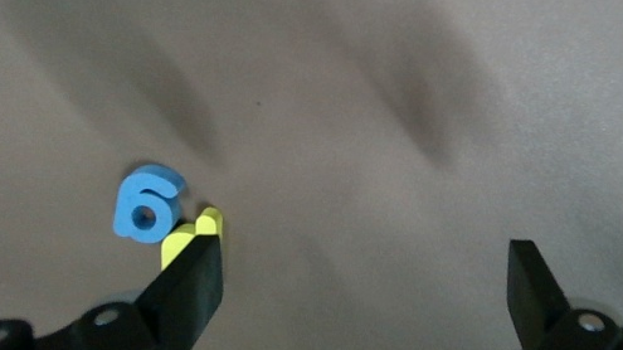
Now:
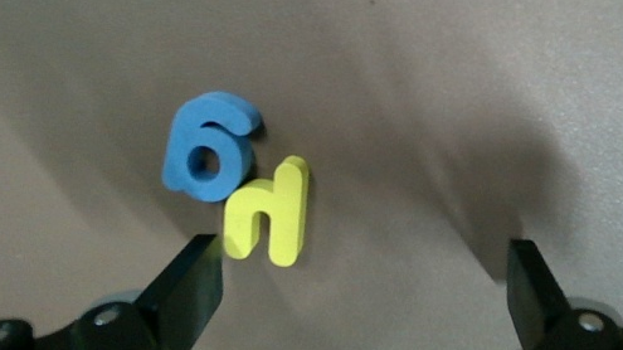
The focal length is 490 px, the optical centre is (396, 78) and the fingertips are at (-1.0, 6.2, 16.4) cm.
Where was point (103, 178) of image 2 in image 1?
[68, 231]
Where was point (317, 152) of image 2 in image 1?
[227, 205]
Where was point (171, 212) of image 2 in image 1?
[122, 250]
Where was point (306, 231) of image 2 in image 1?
[223, 258]
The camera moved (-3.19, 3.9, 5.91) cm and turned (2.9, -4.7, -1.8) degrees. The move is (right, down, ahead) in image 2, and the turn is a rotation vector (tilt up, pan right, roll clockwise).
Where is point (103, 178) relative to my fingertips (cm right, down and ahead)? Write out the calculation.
Match in image 1: (68, 231)
Lens distortion: small
Corrected for the turn = (68, 231) rotated by (-2.9, 4.7, 1.8) degrees = (114, 241)
Disparity in y = 241 - 178 = 63 px
Pixels from centre = 241 - 78 = 163 px
Depth = (focal length * move down - pixels from centre * move ahead) / disparity = (490 * 3.9 - 163 * 5.91) / 63 = (1911 - 963.33) / 63 = 947.67 / 63 = 15.0 cm
Right of the camera = (x - centre x) * depth / focal length = (103 - 396) * 15.0 / 490 = -9.0 cm
Down from the camera = (y - centre y) * depth / focal length = (178 - 78) * 15.0 / 490 = 3.1 cm
From the fingertips = (right, down, depth) - fingertips = (-9.0, 3.1, 15.0) - (-1.0, 6.2, 16.4) = (-8.0, -3.1, -1.4) cm
If I closed now, would that point be between the fingertips? no
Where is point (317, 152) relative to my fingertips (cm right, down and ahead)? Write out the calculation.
Match in image 1: (227, 205)
Lens distortion: small
Corrected for the turn = (227, 205) rotated by (-2.9, 4.7, 1.8) degrees = (265, 224)
Disparity in y = 224 - 152 = 72 px
Pixels from centre = 224 - 78 = 146 px
Depth = (focal length * move down - pixels from centre * move ahead) / disparity = (490 * 3.9 - 146 * 5.91) / 72 = (1911 - 862.86) / 72 = 1048.14 / 72 = 14.6 cm
Right of the camera = (x - centre x) * depth / focal length = (317 - 396) * 14.6 / 490 = -2.4 cm
Down from the camera = (y - centre y) * depth / focal length = (152 - 78) * 14.6 / 490 = 2.2 cm
From the fingertips = (right, down, depth) - fingertips = (-2.4, 2.2, 14.6) - (-1.0, 6.2, 16.4) = (-1.4, -4.0, -1.8) cm
If I closed now, would that point be between the fingertips? no
